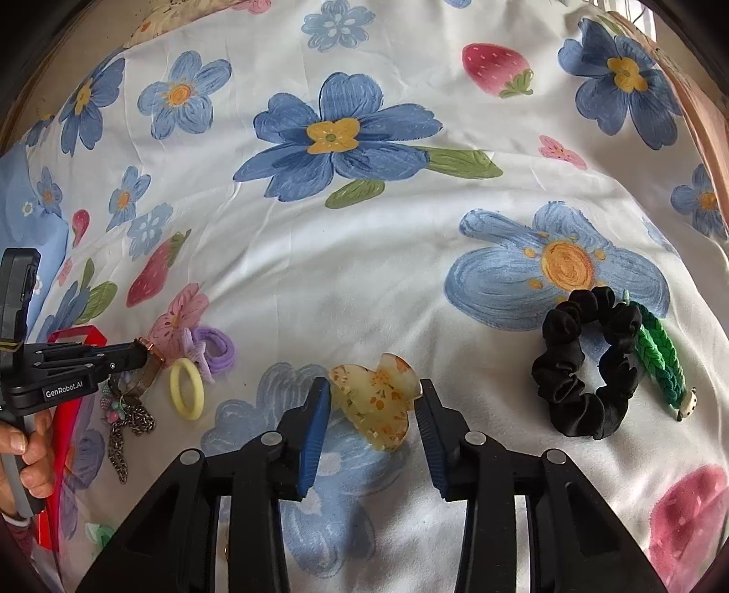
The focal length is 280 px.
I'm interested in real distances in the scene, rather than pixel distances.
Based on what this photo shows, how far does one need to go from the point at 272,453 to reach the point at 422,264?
0.140m

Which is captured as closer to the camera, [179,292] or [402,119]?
[179,292]

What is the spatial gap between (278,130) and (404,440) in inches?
16.74

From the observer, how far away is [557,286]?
0.149 m

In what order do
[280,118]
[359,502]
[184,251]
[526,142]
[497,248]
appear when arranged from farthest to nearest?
[280,118], [526,142], [184,251], [497,248], [359,502]

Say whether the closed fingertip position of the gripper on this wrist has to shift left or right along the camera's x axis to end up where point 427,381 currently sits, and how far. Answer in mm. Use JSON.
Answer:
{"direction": "right", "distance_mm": 23}

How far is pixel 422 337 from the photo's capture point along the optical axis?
0.143 meters

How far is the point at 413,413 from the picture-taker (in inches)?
4.72

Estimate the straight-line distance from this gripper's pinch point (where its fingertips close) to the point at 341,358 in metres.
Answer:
0.026

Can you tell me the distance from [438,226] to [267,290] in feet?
0.435

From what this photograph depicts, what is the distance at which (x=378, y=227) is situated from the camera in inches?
8.04

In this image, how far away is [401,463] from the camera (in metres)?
0.110

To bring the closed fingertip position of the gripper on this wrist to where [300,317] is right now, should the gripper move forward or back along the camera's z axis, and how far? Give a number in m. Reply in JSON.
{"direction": "forward", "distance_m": 0.036}

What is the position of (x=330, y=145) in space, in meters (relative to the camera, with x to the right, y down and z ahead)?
(-0.052, -0.220, 0.321)

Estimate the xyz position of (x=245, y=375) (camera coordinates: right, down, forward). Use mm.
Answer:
(-72, 37, 149)

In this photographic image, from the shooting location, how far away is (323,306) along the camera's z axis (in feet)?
0.548

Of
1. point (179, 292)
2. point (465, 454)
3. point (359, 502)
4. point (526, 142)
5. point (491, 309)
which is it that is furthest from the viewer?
point (526, 142)

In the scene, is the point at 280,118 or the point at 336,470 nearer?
the point at 336,470

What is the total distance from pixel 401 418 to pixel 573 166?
37.0 centimetres

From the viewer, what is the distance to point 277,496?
6.1cm

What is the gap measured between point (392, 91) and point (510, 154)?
0.201 metres

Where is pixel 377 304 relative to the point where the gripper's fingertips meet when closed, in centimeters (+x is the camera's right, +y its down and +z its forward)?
(0.3, -4.1, 3.1)

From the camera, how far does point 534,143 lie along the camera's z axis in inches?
11.00

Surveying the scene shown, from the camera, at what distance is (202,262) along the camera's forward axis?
22.8 centimetres

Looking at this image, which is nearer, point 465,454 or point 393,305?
point 465,454

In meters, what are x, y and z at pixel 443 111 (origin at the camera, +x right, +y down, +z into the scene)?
(0.103, -0.283, 0.312)

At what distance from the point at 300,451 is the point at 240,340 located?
11.3 centimetres
